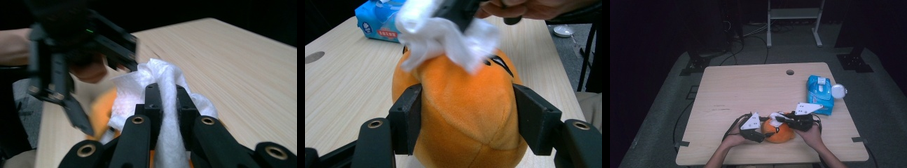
Measured from the camera, is the surface at (411, 122) farther than the surface at (316, 147)?
no

What's the z-distance of the surface at (383, 37) from the camera?
34.9 cm

The wipe located at (445, 38) — depth?
9.0 cm

